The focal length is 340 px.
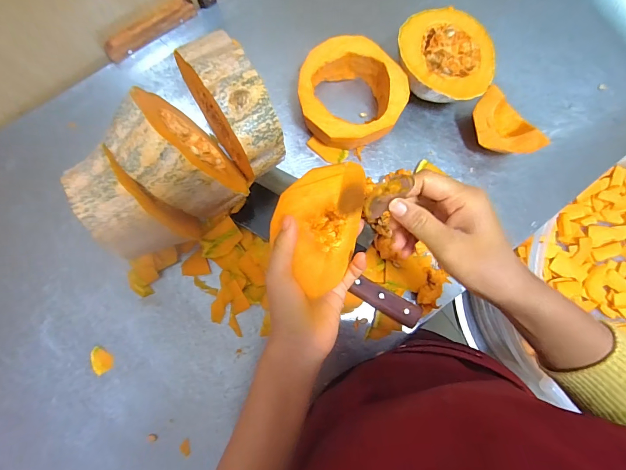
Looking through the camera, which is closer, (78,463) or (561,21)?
(78,463)

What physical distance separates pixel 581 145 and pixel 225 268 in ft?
1.992

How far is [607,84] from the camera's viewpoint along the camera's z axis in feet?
1.921

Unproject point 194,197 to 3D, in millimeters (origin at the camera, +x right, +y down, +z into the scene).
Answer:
(-133, -41, 380)

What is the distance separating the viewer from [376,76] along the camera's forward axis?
0.518m

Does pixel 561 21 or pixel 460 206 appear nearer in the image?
pixel 460 206

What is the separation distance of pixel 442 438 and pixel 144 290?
41.3 cm

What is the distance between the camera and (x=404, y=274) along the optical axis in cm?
49.1

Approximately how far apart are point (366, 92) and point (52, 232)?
1.658 ft

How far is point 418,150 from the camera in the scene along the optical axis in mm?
539

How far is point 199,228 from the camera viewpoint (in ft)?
1.579

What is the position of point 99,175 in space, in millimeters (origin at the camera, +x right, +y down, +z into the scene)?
(-225, -63, 358)

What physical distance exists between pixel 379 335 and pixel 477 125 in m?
0.346

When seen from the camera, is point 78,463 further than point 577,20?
No

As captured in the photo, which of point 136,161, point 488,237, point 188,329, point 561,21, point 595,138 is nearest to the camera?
point 488,237

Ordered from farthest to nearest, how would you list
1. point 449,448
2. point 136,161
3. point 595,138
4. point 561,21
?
point 561,21 > point 595,138 > point 136,161 > point 449,448

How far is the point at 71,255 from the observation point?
0.475 meters

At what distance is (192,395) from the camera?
47.6 cm

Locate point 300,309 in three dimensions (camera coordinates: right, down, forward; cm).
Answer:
(-1.0, 6.1, 27.5)

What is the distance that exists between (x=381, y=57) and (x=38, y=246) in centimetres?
55.0

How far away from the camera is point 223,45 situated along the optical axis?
13.94 inches

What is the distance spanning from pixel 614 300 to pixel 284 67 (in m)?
0.764

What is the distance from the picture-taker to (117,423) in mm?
458
